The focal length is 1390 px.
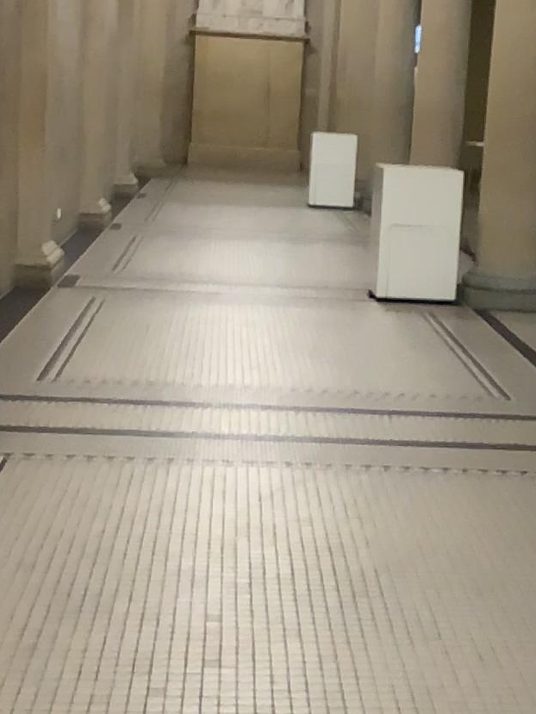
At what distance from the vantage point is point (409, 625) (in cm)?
396

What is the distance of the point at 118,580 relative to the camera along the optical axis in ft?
13.8

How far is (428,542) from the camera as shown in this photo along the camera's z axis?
15.3 ft

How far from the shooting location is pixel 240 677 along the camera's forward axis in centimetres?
358
